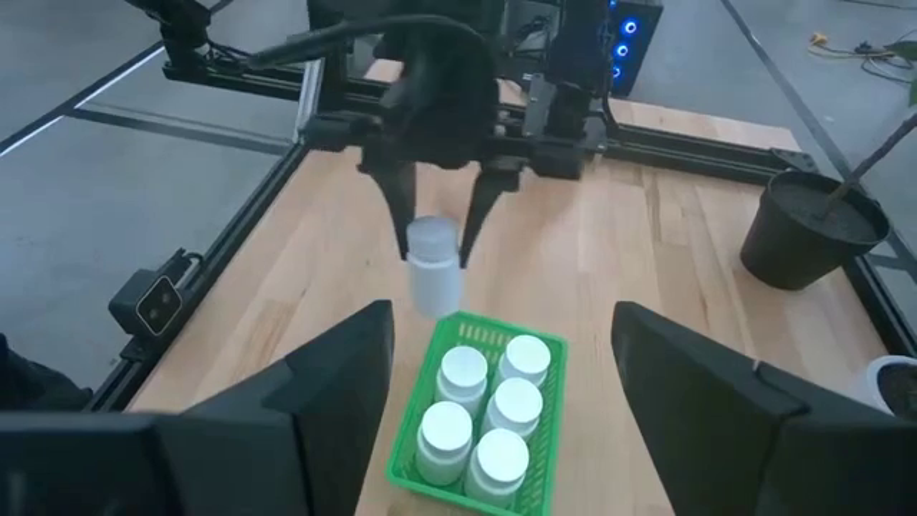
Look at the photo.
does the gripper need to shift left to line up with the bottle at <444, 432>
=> Yes.
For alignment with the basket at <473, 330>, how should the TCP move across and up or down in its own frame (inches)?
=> Shift 0.1 in to the right and 6.1 in down.
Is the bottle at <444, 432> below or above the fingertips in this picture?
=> In the picture, the bottle at <444, 432> is below the fingertips.
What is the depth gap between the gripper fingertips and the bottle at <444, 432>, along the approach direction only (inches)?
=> 6.5 in ahead.
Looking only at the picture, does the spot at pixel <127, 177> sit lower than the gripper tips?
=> No.
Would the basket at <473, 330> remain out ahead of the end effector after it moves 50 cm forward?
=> No.
